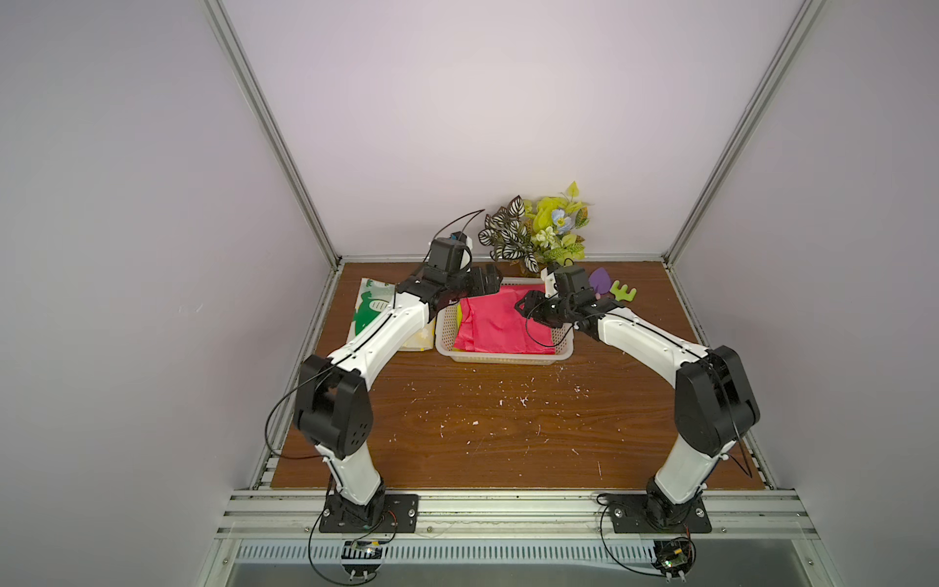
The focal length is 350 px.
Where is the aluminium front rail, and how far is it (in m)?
(579, 513), 0.760 m
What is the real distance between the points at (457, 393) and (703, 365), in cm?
59.1
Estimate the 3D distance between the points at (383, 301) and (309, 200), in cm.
38.1
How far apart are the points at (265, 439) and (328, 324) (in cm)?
65.6
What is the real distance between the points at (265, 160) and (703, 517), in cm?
132.4
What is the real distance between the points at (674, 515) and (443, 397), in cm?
54.4
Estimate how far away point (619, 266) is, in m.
1.225
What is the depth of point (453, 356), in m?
0.947
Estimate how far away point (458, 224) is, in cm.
67.4
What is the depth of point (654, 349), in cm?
54.6
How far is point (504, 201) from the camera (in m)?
0.997
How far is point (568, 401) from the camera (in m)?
0.913
